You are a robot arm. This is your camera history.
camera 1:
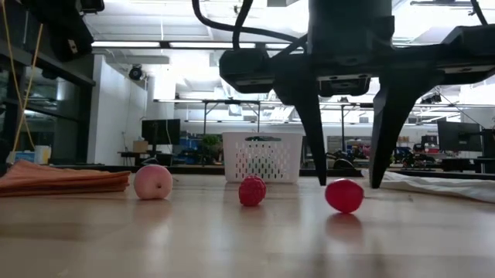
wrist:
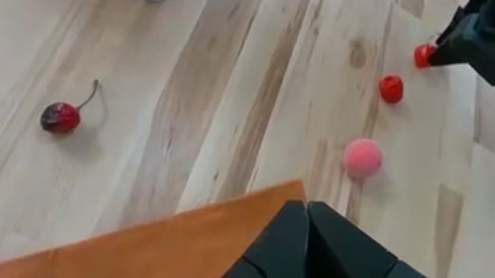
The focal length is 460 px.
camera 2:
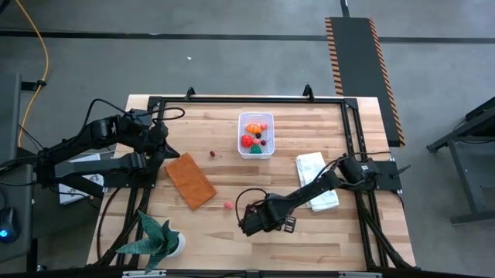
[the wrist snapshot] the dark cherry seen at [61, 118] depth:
295 millimeters
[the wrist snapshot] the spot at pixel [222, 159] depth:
348 millimeters
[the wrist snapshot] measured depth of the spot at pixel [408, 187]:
410 millimeters
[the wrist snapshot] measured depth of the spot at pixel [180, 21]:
377 millimeters
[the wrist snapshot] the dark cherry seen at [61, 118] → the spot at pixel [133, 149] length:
52 millimeters
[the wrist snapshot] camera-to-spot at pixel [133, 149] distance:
323 millimeters
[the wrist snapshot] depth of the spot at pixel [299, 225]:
89 millimeters
